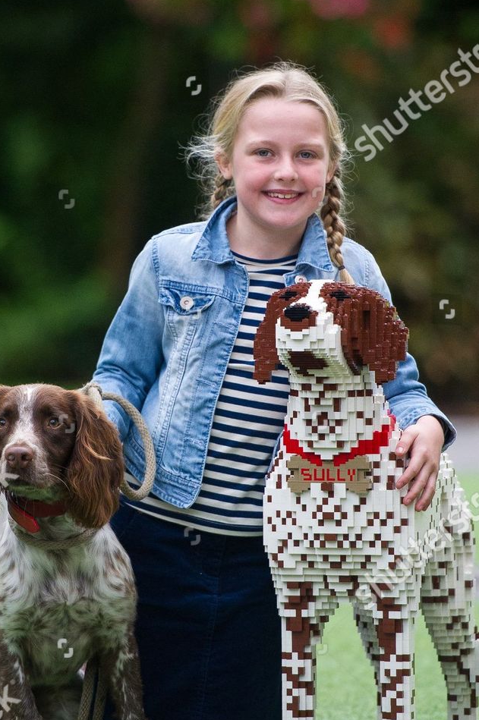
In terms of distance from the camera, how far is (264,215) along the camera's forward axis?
7.25 meters

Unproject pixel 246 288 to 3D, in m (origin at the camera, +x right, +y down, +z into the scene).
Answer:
(0.02, -0.19, 7.38)

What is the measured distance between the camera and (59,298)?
30.2 m

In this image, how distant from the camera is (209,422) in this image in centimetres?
723

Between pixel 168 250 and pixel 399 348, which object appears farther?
pixel 168 250

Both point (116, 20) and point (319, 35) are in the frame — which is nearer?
point (319, 35)

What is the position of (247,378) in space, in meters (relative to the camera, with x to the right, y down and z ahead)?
(0.02, 0.05, 7.25)

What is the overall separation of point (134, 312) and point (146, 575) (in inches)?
29.7

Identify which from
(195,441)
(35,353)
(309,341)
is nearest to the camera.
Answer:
(309,341)

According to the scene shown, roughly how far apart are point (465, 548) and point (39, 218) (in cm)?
2519

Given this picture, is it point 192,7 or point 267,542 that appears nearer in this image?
point 267,542

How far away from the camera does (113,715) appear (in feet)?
24.1

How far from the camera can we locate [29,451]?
6509 millimetres

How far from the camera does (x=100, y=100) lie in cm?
3267

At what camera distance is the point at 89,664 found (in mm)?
7194

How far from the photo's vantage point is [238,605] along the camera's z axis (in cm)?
739

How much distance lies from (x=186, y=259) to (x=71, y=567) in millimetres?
1056

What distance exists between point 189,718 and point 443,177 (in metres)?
20.4

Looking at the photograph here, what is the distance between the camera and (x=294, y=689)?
6.52 metres

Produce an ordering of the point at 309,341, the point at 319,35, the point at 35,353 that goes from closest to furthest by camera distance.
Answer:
the point at 309,341, the point at 319,35, the point at 35,353

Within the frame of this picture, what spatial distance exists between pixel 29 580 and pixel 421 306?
19.8 metres

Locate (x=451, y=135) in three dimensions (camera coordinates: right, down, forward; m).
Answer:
(2.14, -2.28, 27.57)

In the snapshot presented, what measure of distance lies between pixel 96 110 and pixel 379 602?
87.4 ft
